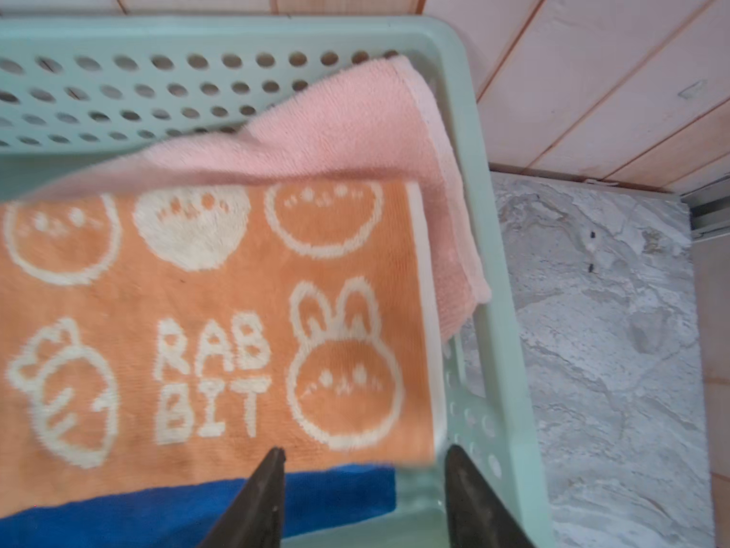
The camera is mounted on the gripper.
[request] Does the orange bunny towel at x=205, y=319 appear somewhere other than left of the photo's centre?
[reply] No
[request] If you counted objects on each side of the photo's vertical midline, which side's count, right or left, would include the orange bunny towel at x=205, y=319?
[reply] Left
